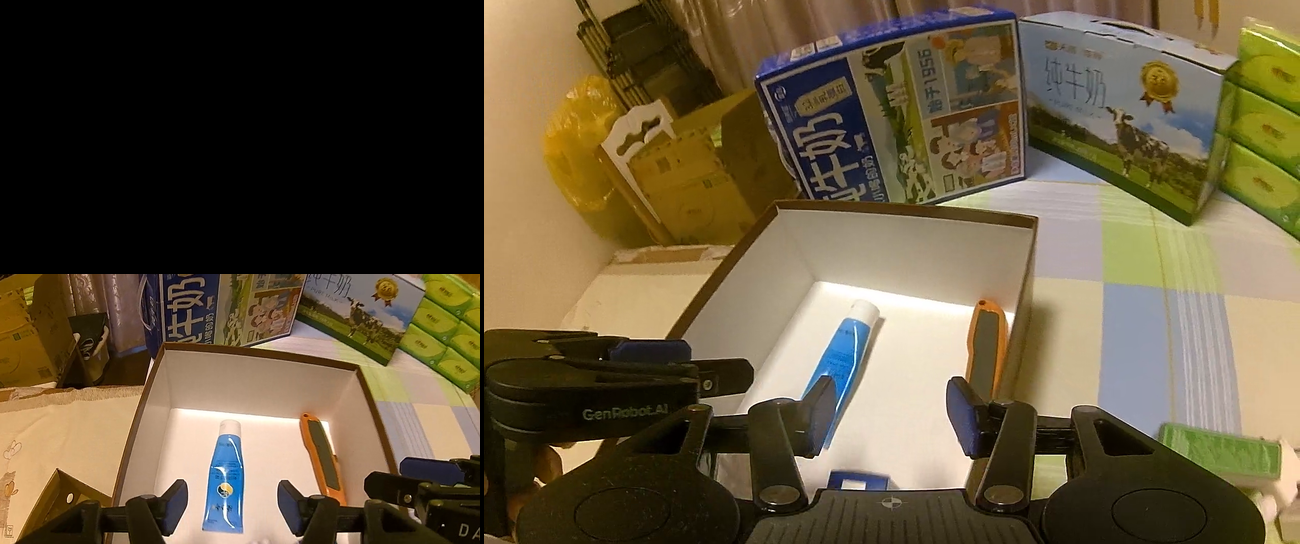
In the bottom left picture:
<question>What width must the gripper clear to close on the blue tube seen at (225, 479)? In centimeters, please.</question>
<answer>4.2</answer>
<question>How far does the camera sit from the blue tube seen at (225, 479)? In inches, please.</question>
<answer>11.9</answer>
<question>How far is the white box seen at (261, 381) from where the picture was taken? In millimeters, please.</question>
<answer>326</answer>
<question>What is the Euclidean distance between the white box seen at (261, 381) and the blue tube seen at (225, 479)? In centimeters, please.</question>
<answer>12.9</answer>
